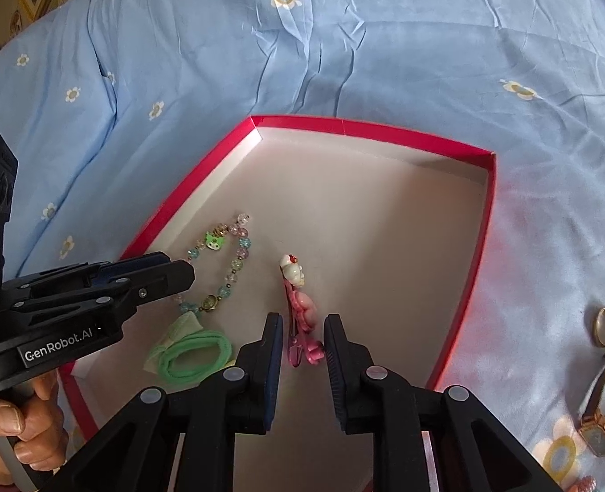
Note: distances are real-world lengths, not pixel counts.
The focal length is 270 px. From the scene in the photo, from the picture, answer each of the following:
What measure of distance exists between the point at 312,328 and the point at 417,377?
56 mm

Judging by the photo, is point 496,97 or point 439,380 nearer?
point 439,380

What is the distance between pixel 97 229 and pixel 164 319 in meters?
0.227

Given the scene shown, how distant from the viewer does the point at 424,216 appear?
0.153 m

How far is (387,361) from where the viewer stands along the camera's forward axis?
116mm

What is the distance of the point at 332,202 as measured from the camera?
0.594ft

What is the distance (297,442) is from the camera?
10.5 centimetres

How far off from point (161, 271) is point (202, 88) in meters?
0.390

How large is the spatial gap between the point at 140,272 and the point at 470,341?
17.1 cm

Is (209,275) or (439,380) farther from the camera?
(209,275)

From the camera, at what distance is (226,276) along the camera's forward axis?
17.1cm

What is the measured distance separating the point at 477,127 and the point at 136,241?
0.280 metres

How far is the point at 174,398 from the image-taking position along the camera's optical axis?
6.9 cm

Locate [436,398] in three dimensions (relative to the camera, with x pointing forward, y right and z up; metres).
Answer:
(0.068, 0.042, -0.047)

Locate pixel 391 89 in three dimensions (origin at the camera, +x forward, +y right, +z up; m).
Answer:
(0.227, 0.088, 0.153)

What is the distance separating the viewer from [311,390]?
11.9 centimetres

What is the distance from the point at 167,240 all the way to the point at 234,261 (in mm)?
72

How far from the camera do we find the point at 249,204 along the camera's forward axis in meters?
0.204

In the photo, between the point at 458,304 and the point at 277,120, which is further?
the point at 277,120

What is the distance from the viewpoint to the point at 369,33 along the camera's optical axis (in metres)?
0.270

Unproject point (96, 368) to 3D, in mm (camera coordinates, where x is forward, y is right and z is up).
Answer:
(158, -166, -99)

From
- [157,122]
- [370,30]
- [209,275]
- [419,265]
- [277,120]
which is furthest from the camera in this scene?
[157,122]

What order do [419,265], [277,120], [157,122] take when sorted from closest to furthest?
[419,265] < [277,120] < [157,122]
